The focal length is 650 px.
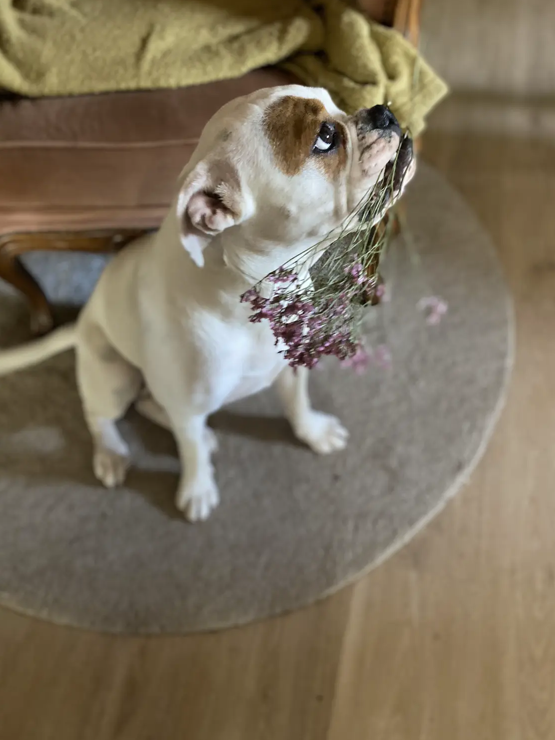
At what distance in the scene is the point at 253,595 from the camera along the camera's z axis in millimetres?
1490

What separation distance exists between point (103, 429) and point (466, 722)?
1.04 m

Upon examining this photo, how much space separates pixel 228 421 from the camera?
5.68 ft

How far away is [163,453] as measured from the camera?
170cm

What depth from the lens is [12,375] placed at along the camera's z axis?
5.93 ft

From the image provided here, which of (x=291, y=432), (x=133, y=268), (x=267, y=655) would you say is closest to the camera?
(x=133, y=268)

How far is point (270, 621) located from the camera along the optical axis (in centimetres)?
147

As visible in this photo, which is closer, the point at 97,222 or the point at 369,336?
the point at 97,222

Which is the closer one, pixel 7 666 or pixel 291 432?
pixel 7 666

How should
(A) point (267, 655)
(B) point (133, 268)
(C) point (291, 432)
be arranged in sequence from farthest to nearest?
(C) point (291, 432) > (A) point (267, 655) > (B) point (133, 268)

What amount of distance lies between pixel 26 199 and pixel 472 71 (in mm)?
1811

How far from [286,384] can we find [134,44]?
81cm

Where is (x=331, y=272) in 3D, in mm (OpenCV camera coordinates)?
(80, -144, 961)

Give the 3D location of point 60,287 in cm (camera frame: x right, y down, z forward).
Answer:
(-66, -25, 196)

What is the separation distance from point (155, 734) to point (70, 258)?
1.33 meters

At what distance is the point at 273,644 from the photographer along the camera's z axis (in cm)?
144

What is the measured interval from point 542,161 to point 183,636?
6.12 feet

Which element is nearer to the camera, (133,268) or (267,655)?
(133,268)

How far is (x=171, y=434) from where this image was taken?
5.67 ft

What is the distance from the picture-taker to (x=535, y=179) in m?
2.16

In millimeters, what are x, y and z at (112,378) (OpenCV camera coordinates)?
(-366, 18, 1443)

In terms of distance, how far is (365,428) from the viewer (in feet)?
5.58

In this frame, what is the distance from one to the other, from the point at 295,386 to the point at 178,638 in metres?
0.63
